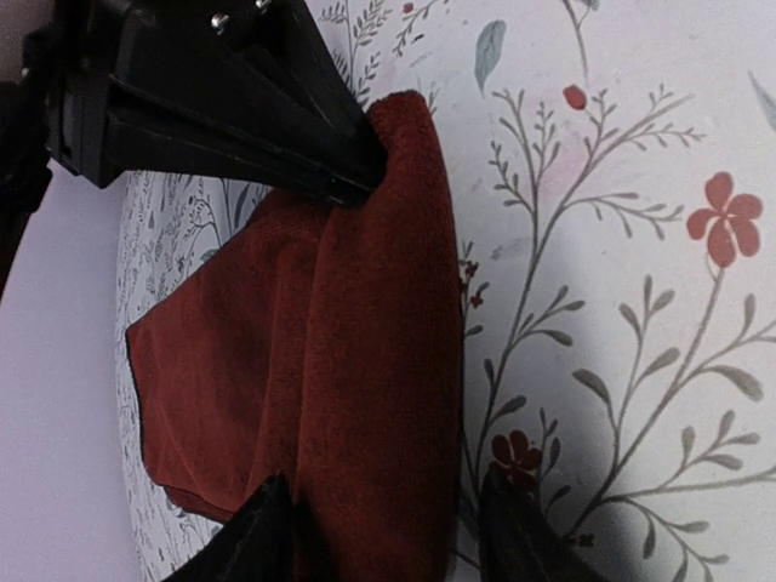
Hey, is the dark red towel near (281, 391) within 5.9 centimeters of your fingertips right now? Write 1 for yes and 0 for no. Answer: 1
